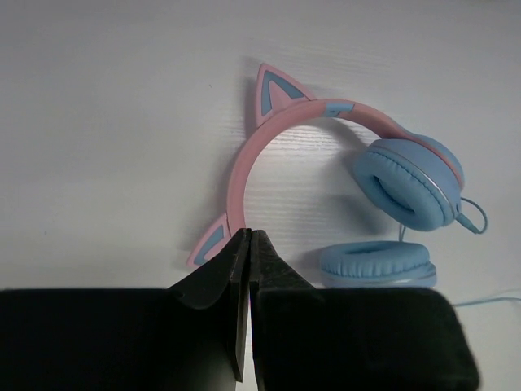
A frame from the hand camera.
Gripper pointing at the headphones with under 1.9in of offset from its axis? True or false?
false
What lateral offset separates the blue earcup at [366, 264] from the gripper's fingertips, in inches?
right by 3.2in
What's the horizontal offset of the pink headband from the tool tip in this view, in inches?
right by 0.9in
